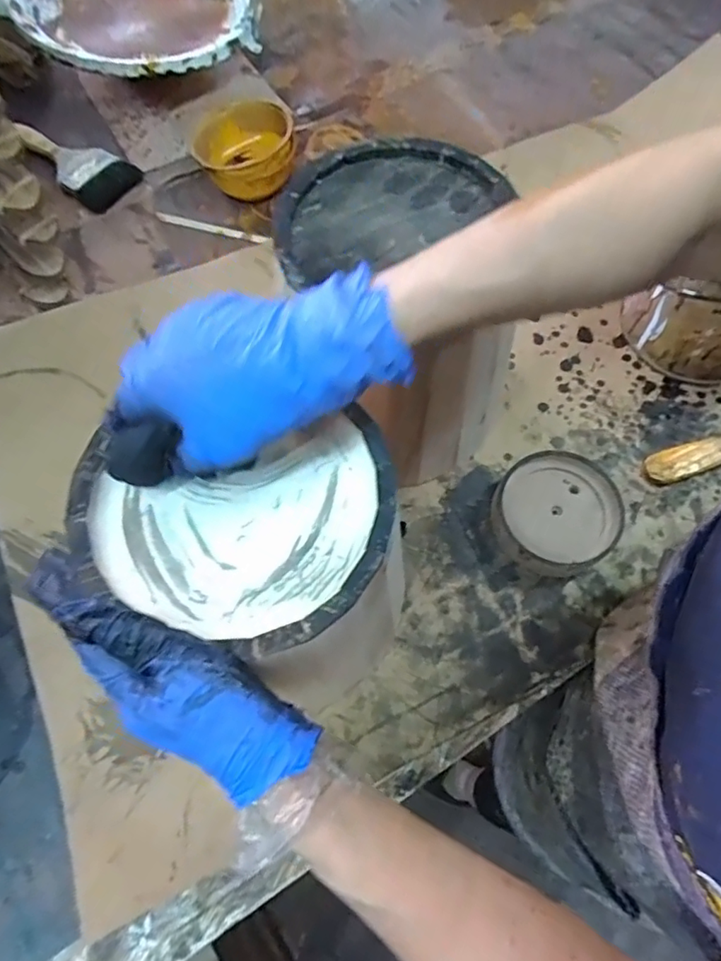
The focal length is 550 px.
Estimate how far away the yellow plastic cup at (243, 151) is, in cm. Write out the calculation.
Edge pixels: (191, 150), (295, 150)
True span parallel to the image plane ≈ 12.3 cm
Span in pixels = 295 − 191 = 104 px
Depth = focal length × true span / span in pixels = 550 × 12.3 / 104 = 65.0 cm
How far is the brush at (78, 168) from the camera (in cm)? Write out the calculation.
Edge pixels: (14, 123), (137, 184)
True span parallel to the image plane ≈ 16.8 cm
Span in pixels = √((137 − 14)² + (184 − 123)²) = 137 px
Depth = focal length × true span / span in pixels = 550 × 16.8 / 137 = 67.4 cm
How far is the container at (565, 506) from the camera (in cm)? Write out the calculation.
Edge pixels: (490, 514), (624, 514)
True span parallel to the image plane ≈ 12.2 cm
Span in pixels = 624 − 490 = 134 px
Depth = focal length × true span / span in pixels = 550 × 12.2 / 134 = 50.1 cm
